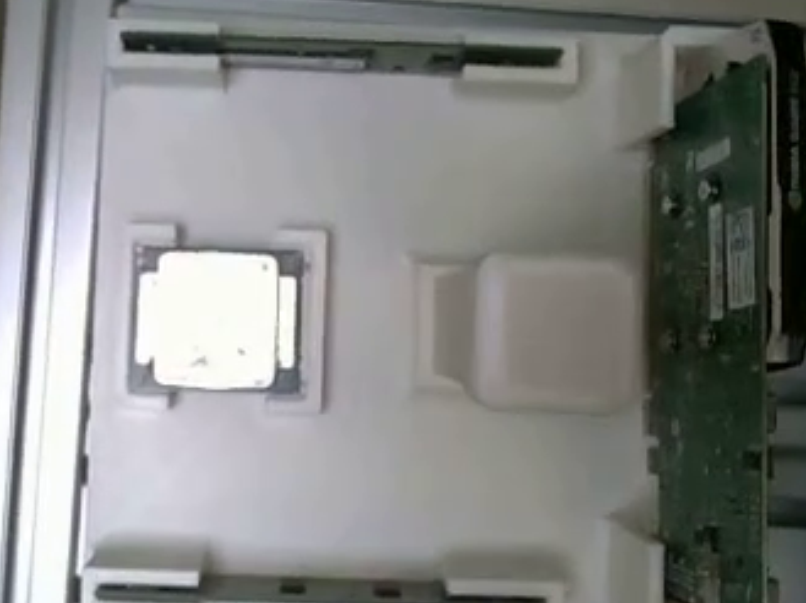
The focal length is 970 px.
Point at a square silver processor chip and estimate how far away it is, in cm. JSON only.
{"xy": [214, 312], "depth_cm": 29.8}
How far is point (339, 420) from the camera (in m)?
0.309
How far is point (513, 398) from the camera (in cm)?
17.0
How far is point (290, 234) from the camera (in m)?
0.304
